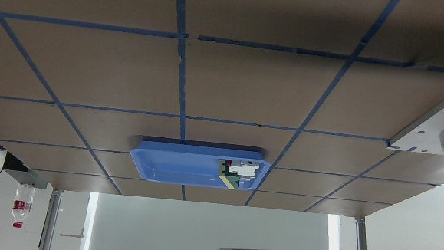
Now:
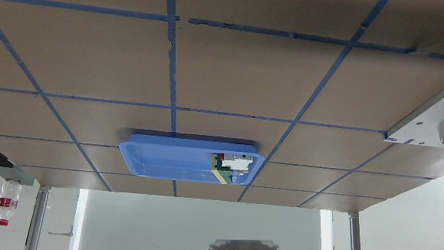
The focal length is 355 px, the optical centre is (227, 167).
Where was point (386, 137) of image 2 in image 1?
[389, 145]
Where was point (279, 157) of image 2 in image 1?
[285, 163]
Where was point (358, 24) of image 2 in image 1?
[358, 40]
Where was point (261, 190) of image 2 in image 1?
[267, 195]
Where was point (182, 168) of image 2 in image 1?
[190, 173]
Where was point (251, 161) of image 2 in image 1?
[257, 167]
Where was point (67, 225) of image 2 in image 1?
[78, 227]
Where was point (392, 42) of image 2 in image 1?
[391, 57]
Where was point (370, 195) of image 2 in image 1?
[375, 201]
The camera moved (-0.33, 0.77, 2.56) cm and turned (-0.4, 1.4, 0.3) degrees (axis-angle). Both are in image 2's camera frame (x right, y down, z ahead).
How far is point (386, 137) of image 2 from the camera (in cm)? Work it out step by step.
Match in image 1: (389, 145)
Lens distortion: small
With the camera's turn undone = (389, 145) rotated by (0.4, -1.4, -0.3) degrees = (379, 142)
Disparity in x = 379 - 386 = -7 px, too small to triangulate
Estimated depth ~ 73.1 cm
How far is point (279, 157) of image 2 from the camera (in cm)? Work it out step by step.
Match in image 1: (285, 163)
Lens distortion: small
With the camera's turn undone = (285, 163) rotated by (0.4, -1.4, -0.3) degrees = (276, 160)
Disparity in x = 276 - 279 = -3 px, too small to triangulate
Estimated depth ~ 89.6 cm
